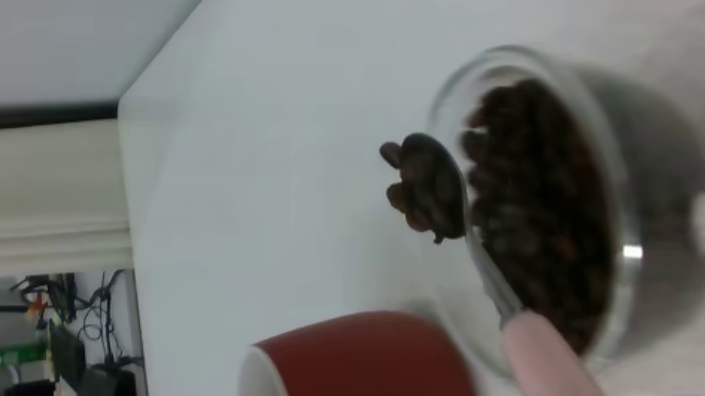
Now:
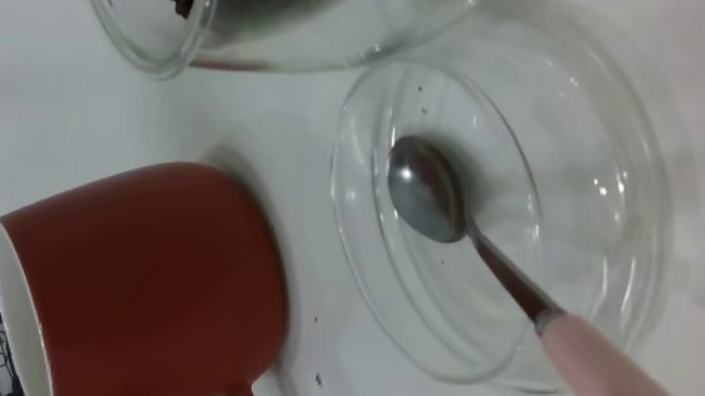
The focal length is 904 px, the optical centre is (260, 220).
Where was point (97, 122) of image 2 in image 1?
[293, 218]
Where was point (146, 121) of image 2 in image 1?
[353, 244]
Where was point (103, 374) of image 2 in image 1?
out of view
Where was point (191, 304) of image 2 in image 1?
out of view
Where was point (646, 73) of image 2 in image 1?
out of view
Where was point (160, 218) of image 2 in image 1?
[390, 370]
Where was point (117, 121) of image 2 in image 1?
[318, 228]
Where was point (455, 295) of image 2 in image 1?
out of view
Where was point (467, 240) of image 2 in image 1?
out of view
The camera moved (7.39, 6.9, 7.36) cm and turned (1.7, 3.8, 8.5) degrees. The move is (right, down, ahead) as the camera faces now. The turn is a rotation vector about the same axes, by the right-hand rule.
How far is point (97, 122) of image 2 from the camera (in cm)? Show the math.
Match in image 1: (293, 218)
Lens distortion: small
Without the rotation = (293, 218) rotated by (-1.7, -3.8, -8.5) degrees = (235, 244)
Disparity in x = 235 - 97 = 138 px
Pixels from centre = 235 - 260 = -25 px
Depth = (focal length × move right - pixels from centre × move ahead) / disparity = (904 × 7.39 - (-25) × 7.36) / 138 = (6680.56 - (-184)) / 138 = 6864.56 / 138 = 49.7 cm
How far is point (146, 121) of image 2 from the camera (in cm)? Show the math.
Match in image 1: (353, 244)
Lens distortion: small
Without the rotation = (353, 244) rotated by (-1.7, -3.8, -8.5) degrees = (298, 261)
Disparity in x = 298 - 146 = 152 px
Pixels from centre = 298 - 260 = 38 px
Depth = (focal length × move right - pixels from centre × move ahead) / disparity = (904 × 7.39 - 38 × 7.36) / 152 = (6680.56 - 279.68) / 152 = 6400.88 / 152 = 42.1 cm
